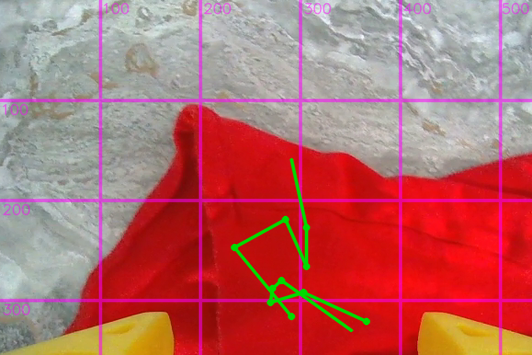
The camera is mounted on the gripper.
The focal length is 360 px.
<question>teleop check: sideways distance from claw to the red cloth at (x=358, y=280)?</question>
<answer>Right: 2.7 cm</answer>
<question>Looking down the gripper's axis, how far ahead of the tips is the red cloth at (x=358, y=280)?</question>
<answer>About 5.3 cm</answer>
